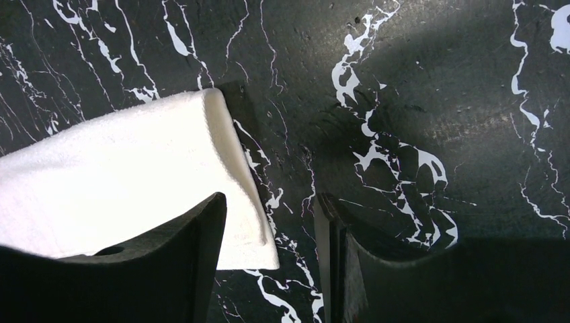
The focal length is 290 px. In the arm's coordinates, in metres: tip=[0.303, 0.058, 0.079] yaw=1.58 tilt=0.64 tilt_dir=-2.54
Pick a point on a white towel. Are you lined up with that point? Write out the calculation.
White towel: at (115, 175)
Spot straight below the gripper: (308, 157)
Offset right in the image ≈ -0.167 m
Offset up in the image ≈ -0.030 m
Image right, in the arm's axes = (cos(yaw), sin(yaw)) = (cos(1.58), sin(1.58)) = (-0.009, 1.000)
Image up, in the arm's axes = (-sin(yaw), cos(yaw)) = (-1.000, -0.009)
Move = offset right × image right + offset up × image up = -0.167 × (-0.009, 1.000) + (-0.030) × (-1.000, -0.009) = (0.032, -0.167) m
New position = tip + move = (0.303, 0.058) + (0.032, -0.167) = (0.335, -0.109) m
Distance to move = √(0.032² + (-0.167)²) = 0.170 m
Lined up (within 0.02 m)? 0.170 ≥ 0.02, so no
